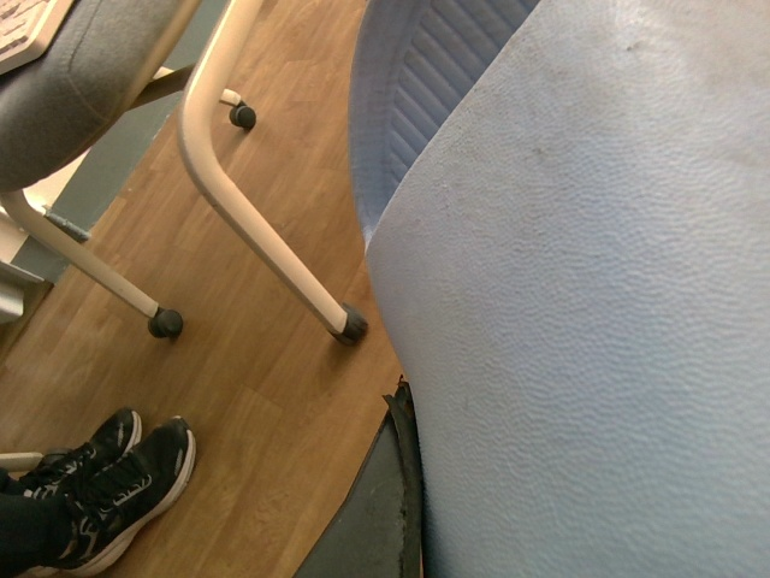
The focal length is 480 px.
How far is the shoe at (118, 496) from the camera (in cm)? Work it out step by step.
Physical size ≈ 10.3 cm
Edge pixels: (96, 474), (144, 523)
Size in the image = √((144 - 96)² + (523 - 474)²) = 69 px
Distance from the camera = focal length · physical size / size in the image = 480 · 10.3 / 69 = 71.7 cm
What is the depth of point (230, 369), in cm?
80.8
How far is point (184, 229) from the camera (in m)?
1.079
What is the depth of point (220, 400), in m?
0.788
